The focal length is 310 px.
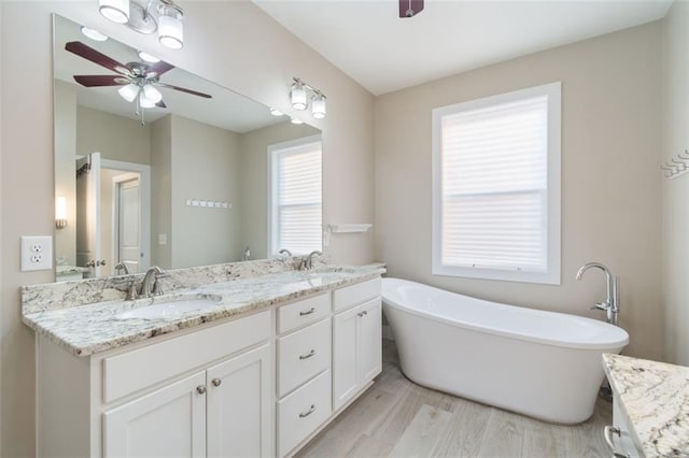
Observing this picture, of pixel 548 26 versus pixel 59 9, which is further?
pixel 548 26

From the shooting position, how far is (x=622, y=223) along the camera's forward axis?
2322 millimetres

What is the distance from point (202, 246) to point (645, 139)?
10.3ft

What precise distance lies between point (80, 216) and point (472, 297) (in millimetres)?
2897

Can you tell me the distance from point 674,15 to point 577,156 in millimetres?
970

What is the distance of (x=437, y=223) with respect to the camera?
10.1 feet

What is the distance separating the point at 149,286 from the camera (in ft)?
4.76

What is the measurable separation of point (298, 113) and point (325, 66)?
2.11ft

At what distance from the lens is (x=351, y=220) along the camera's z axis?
3078 millimetres

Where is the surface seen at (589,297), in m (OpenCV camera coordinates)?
(1.92, 0.54, 2.43)

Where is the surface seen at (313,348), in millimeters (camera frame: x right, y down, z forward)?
(-168, 659, 1698)

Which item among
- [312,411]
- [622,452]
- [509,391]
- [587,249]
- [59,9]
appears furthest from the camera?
[587,249]

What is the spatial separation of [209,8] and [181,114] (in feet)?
2.14

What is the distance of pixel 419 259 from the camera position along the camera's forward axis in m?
3.21

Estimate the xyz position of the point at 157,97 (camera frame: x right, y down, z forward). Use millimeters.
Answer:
(-965, -681, 1598)

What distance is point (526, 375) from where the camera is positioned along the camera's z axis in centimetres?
200

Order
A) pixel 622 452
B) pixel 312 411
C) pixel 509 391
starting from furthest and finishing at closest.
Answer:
pixel 509 391, pixel 312 411, pixel 622 452

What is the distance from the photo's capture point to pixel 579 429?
1894 millimetres

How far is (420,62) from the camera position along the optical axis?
9.14 ft

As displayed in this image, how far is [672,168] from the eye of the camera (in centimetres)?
200

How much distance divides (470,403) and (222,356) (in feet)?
6.00

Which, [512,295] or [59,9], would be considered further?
[512,295]

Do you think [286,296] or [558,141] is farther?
[558,141]
